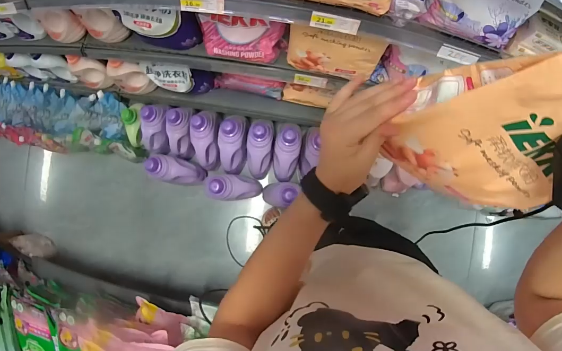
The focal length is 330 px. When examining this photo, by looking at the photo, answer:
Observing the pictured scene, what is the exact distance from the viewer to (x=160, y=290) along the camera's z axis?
146.5 centimetres

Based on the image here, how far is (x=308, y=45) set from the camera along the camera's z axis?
0.762 meters

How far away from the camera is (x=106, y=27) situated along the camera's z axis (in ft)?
2.745

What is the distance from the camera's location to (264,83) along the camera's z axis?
1150mm

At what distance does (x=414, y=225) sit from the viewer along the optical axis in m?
1.442

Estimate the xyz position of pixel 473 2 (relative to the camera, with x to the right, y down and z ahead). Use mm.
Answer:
(333, -309, 447)

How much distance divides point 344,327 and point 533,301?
0.218 m

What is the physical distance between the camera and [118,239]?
55.93 inches

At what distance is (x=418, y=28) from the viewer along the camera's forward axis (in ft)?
1.842

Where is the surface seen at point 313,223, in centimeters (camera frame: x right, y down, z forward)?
(3.2, 5.0, 33.3)

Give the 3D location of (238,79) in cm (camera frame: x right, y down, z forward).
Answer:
(-16.6, -35.3, 117.7)

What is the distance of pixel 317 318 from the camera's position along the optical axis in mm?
273

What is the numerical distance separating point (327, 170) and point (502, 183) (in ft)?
0.573

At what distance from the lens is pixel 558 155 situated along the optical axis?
18.4 cm
